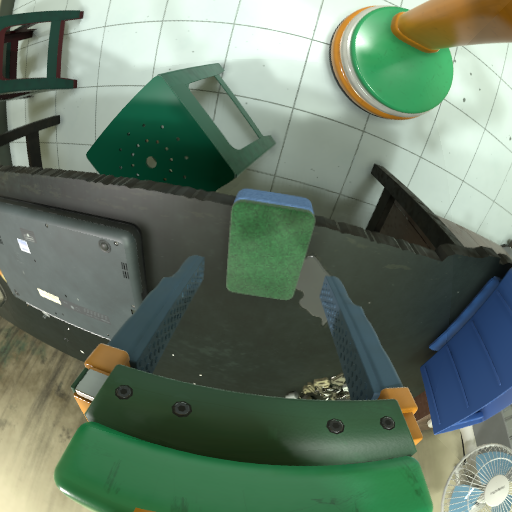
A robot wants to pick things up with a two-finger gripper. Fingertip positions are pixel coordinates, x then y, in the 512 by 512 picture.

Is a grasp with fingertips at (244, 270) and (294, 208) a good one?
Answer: No

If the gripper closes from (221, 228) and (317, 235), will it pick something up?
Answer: Yes

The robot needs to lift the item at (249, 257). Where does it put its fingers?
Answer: [[221, 234], [313, 249]]

